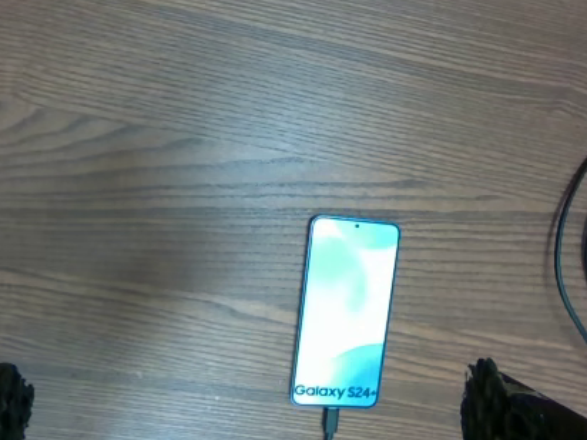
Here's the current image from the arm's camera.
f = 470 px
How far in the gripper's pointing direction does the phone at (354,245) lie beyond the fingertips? 25.8 centimetres in the pointing direction.
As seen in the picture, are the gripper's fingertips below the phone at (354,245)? Yes.
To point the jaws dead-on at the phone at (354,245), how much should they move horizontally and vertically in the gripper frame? The gripper should go 8.2 centimetres to the right and 10.5 centimetres down.
